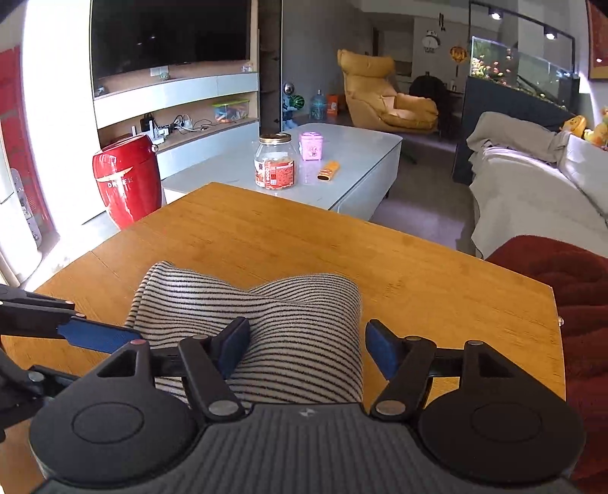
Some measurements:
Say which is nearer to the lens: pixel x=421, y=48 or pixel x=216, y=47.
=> pixel x=216, y=47
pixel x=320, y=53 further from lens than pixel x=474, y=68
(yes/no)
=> yes
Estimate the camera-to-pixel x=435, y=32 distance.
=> 378 centimeters
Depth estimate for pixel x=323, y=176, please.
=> 82 centimeters
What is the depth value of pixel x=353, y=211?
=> 89 centimeters
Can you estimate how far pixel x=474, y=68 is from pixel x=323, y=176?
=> 184 centimeters
